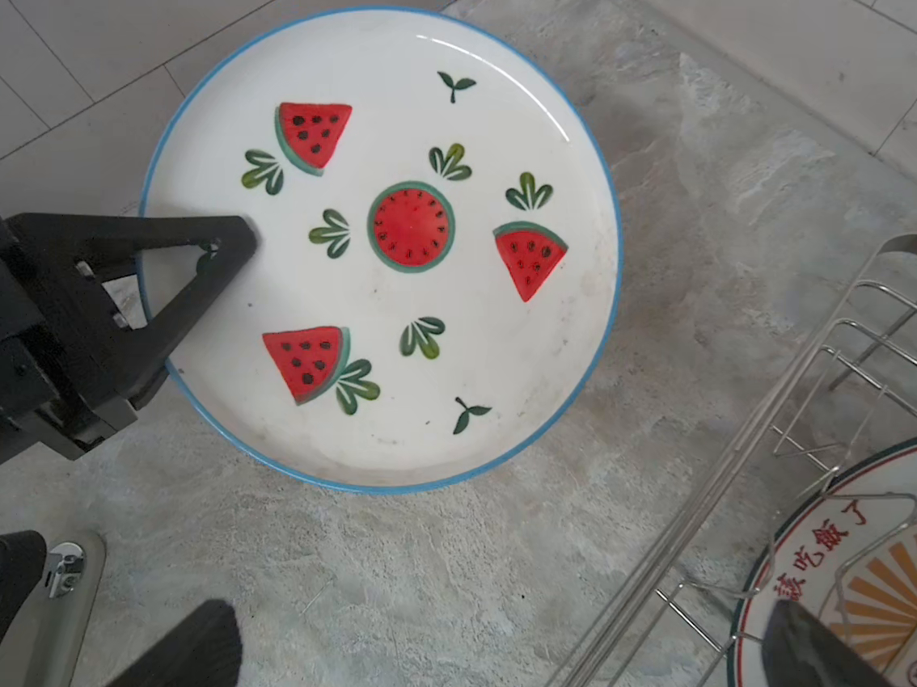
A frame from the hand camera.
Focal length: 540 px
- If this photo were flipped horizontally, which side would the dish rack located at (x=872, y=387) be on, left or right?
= left
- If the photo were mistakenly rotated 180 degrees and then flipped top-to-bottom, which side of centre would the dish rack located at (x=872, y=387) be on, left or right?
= left
